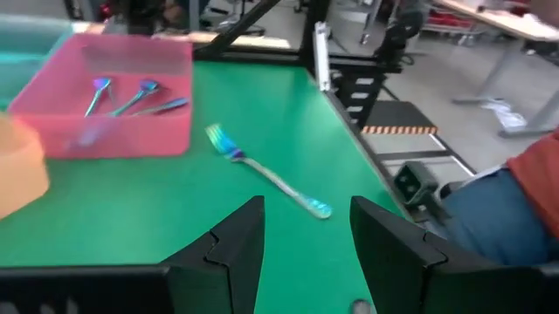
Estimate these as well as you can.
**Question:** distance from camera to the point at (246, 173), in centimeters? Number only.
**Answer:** 37.8

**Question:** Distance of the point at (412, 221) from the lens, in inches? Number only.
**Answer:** 14.3

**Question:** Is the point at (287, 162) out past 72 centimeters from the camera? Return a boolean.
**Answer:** False

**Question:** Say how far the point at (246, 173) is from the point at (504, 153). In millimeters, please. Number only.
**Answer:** 2591

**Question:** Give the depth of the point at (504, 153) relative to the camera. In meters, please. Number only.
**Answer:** 2.227

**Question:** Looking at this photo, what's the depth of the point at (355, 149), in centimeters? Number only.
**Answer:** 46.4

